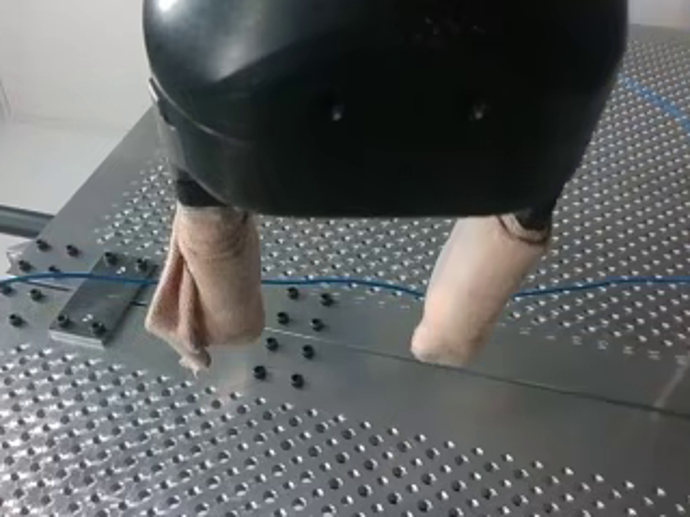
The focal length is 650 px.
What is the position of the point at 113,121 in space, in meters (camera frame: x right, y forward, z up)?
(-0.679, 1.906, 0.401)

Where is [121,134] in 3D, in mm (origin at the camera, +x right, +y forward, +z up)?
(-661, 1926, 367)

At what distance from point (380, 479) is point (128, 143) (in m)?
0.481

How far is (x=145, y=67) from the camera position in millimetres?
1760

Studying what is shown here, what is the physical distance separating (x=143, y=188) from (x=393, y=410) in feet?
1.178

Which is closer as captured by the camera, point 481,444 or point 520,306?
point 481,444

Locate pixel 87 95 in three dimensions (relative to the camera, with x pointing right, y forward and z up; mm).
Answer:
(-738, 1862, 466)

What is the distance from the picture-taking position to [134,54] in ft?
5.704

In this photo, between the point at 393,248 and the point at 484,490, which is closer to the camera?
the point at 484,490

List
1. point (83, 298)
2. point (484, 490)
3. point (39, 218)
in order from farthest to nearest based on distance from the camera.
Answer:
point (39, 218), point (83, 298), point (484, 490)

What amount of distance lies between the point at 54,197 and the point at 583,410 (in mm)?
1559

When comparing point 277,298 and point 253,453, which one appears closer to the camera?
point 253,453

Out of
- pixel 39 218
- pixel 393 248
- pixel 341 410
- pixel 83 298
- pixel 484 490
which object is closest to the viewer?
pixel 484 490

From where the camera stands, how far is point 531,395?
498 millimetres

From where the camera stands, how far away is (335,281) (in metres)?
0.567

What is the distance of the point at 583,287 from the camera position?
58.6 centimetres

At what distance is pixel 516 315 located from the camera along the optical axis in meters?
0.560

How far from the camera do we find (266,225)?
0.636 metres

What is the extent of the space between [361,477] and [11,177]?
5.395ft

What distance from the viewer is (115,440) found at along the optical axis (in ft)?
1.486

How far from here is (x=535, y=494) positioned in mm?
438

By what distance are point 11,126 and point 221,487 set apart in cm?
186.0

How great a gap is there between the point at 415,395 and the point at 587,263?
0.227 metres
